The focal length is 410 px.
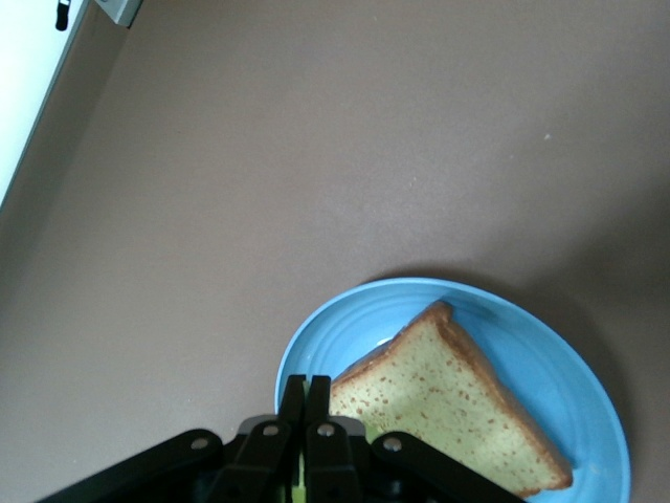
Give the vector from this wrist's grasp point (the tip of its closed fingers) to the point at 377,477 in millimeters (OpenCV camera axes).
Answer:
(21, 0, -57)

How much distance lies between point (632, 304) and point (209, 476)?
8.20 inches

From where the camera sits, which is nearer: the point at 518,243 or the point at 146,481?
the point at 146,481

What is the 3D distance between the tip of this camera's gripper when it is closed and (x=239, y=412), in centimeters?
19.3

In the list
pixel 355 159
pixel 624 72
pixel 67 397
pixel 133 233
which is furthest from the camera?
pixel 67 397

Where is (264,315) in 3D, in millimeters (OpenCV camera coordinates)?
(-55, 46, 300)

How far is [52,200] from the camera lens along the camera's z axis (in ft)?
1.254

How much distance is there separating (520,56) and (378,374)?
188 millimetres

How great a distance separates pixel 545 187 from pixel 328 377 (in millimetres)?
148

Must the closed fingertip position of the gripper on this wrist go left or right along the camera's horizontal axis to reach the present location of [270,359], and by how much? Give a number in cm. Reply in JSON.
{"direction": "left", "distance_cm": 4.0}

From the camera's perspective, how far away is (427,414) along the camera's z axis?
0.231m

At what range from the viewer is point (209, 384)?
33.7 centimetres

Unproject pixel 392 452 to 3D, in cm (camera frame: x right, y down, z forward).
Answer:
(1.4, 5.2, 10.6)

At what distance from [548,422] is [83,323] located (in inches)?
16.02

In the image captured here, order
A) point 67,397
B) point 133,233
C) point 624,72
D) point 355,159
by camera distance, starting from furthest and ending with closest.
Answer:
point 67,397, point 133,233, point 355,159, point 624,72

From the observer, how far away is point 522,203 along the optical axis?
0.703 feet

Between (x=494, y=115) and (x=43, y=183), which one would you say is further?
(x=43, y=183)

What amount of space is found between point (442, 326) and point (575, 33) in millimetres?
158

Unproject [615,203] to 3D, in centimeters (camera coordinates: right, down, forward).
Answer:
(13.6, -2.4, 19.7)

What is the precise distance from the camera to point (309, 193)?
0.875ft

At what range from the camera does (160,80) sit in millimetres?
302

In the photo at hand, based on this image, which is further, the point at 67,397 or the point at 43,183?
the point at 67,397

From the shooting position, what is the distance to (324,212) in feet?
0.868

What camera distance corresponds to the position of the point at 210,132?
291 mm

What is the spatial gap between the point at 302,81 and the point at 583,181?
171 millimetres

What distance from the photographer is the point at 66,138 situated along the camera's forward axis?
358 millimetres

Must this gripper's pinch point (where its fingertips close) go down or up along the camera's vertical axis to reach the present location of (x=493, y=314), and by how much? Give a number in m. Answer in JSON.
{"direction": "up", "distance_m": 0.027}
